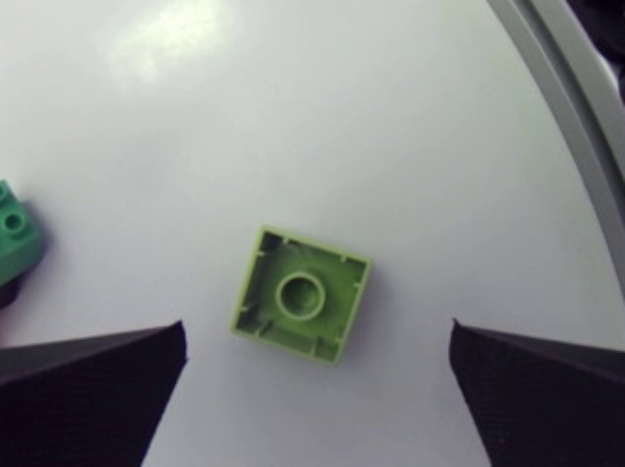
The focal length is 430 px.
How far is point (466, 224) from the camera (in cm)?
13.2
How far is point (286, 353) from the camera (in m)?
0.135
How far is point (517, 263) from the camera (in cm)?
13.0
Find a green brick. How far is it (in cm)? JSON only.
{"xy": [306, 278], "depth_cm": 11.5}
